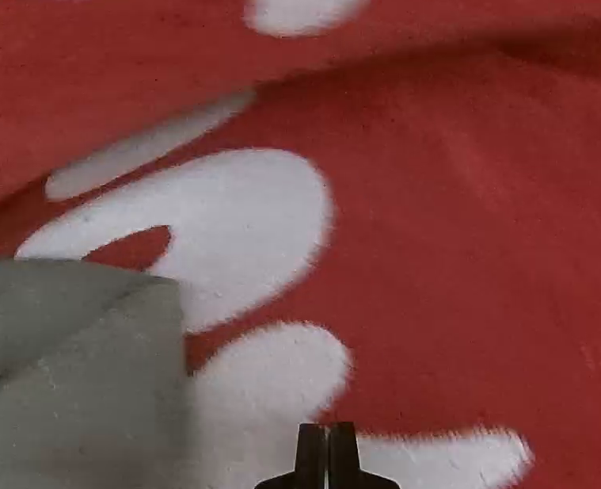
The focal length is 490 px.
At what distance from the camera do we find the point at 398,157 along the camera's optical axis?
176 millimetres

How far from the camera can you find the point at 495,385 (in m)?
0.13

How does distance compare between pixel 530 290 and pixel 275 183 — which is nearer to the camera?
pixel 530 290

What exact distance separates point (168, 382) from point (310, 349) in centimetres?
5.3

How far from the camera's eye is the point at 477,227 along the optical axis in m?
0.16

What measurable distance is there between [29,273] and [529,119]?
0.731ft

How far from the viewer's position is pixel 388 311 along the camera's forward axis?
0.495 feet

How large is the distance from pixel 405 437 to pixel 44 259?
0.579 feet

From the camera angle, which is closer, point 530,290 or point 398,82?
point 530,290

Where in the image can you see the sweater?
(1,433)

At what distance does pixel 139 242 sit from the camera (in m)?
0.20

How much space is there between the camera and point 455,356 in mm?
140

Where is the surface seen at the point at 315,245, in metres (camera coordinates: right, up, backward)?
(0.005, 0.000, -0.169)

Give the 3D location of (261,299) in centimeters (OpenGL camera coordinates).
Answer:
(-1.3, -1.9, -16.5)

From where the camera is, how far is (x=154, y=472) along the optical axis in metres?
0.15

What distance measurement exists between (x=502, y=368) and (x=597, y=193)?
74mm

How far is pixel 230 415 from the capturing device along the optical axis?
15.0cm
